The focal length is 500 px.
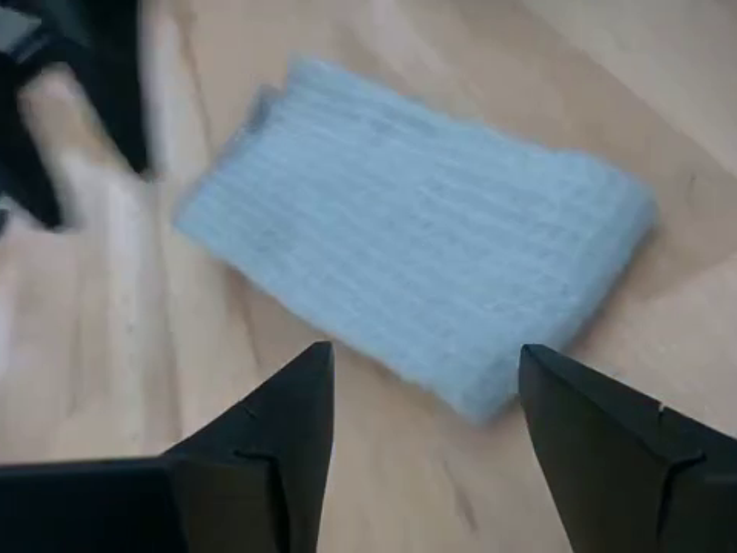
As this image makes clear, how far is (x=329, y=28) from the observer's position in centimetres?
32.0

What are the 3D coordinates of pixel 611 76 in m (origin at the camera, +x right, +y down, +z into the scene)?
(0.101, -0.083, 0.200)

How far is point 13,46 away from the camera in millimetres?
575

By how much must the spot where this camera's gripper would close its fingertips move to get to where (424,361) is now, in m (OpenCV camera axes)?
(0.004, 0.010, 0.058)

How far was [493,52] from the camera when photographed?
0.239m

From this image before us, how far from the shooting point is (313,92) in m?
0.263

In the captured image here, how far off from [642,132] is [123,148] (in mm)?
182

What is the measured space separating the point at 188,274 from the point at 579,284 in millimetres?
207

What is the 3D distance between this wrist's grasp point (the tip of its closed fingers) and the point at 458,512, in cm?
7.6

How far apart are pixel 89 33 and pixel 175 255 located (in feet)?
0.522

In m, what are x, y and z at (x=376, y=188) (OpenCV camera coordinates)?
(0.004, -0.038, 0.215)

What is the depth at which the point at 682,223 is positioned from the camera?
0.162 metres

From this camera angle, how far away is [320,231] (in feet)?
0.717

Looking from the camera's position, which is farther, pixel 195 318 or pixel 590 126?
pixel 195 318

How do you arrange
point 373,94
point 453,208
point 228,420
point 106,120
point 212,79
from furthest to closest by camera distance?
1. point 212,79
2. point 373,94
3. point 453,208
4. point 106,120
5. point 228,420

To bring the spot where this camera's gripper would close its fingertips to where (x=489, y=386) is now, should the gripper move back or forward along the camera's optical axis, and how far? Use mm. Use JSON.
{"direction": "forward", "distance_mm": 46}

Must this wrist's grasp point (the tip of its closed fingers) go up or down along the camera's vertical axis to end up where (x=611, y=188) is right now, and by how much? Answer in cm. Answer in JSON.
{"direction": "up", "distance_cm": 4.8}

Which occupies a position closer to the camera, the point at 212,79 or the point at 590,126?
the point at 590,126

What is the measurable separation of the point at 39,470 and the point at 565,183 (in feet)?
0.561

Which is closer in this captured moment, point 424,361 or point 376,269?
point 424,361

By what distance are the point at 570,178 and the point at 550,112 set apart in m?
0.051

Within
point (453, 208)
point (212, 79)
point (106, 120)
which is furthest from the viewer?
point (212, 79)

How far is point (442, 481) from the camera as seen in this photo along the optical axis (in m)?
0.163

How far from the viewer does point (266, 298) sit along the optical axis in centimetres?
24.0

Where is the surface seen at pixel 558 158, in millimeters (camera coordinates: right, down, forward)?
(69, -43, 178)

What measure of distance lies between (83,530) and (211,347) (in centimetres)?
21.5

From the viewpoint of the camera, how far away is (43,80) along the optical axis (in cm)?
55.8
